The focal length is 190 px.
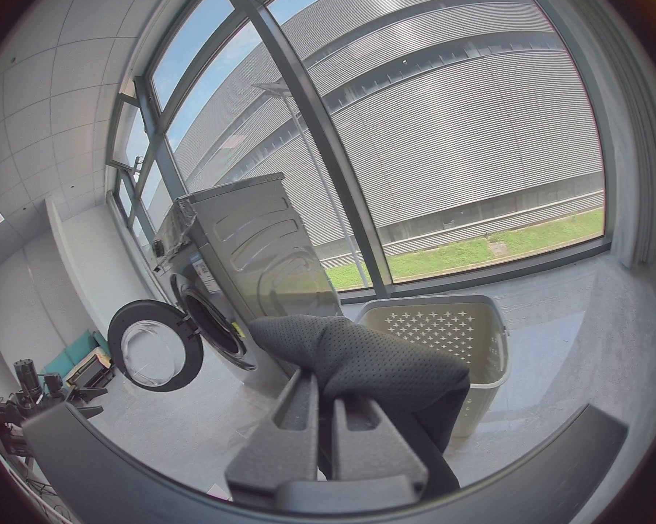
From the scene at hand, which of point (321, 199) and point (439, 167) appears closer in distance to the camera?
point (439, 167)

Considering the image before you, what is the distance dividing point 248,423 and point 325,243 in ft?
3.409

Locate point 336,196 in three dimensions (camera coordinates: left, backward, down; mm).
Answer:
(-47, -930, -333)

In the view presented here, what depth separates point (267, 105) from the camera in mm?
836

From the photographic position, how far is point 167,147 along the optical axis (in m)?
1.302

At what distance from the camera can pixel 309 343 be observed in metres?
0.082

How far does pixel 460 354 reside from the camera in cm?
48.8

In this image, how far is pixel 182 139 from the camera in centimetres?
122.1

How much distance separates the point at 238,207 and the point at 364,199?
0.671 metres

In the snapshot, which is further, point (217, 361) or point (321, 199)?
point (217, 361)

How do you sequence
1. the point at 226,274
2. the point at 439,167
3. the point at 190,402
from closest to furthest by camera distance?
the point at 226,274
the point at 439,167
the point at 190,402

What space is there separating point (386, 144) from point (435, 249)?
592mm

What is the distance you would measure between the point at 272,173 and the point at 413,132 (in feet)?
2.141

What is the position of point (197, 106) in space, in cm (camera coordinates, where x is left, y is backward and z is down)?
(101.9, -101.6, -122.6)

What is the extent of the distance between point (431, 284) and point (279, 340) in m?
1.074

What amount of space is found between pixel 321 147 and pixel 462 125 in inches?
25.39

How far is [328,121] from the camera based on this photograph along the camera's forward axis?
2.547ft

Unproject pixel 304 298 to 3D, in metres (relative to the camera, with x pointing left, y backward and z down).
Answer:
(0.078, -0.624, 0.121)

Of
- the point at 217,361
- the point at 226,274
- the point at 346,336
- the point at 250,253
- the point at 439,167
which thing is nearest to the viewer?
the point at 346,336

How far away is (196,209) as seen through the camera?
0.364 metres

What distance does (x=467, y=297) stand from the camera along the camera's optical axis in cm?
41.1

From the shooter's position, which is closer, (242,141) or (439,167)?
(439,167)

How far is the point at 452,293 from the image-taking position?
89.2cm
